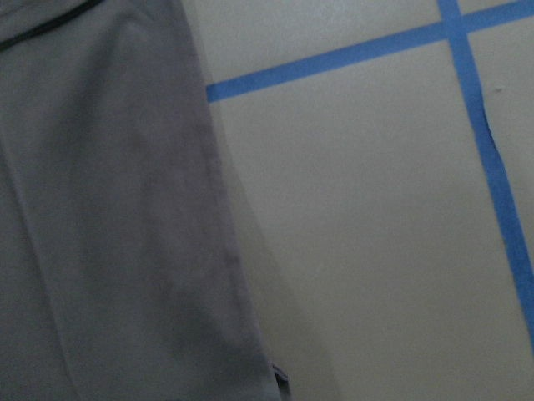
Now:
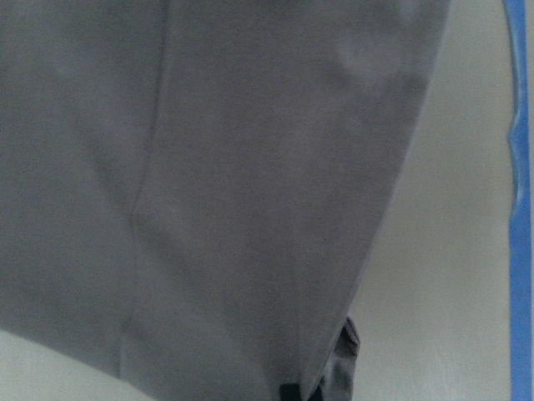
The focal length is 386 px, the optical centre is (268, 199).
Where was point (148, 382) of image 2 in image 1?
out of view
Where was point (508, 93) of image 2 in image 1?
out of view
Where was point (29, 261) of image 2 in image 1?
out of view
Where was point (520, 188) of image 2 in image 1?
out of view
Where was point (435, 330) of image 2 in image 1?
out of view
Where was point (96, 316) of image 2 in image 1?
out of view
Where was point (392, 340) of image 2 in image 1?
out of view
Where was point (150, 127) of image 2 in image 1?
out of view
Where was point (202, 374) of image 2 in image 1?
out of view
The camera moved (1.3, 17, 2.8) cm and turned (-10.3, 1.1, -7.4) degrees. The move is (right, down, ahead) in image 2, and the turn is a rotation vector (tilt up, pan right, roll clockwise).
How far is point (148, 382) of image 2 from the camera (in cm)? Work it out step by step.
Match in image 1: out of view, so can't triangulate
Estimated depth ≈ 19.3 cm
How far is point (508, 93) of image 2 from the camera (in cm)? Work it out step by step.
Match in image 1: out of view, so can't triangulate
Estimated depth ≈ 17.4 cm
